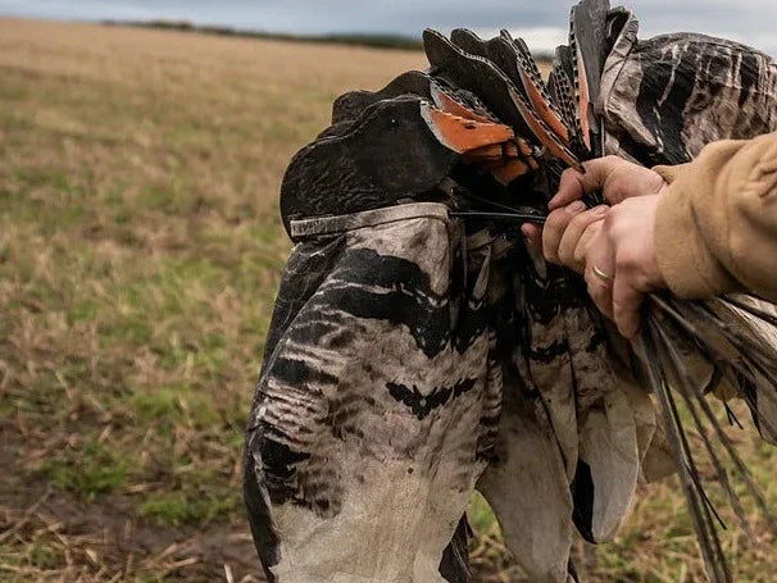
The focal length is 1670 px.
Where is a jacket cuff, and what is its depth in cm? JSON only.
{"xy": [686, 246], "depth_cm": 114.0}
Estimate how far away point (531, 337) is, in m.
1.48
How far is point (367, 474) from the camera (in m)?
1.36
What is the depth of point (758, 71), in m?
1.49
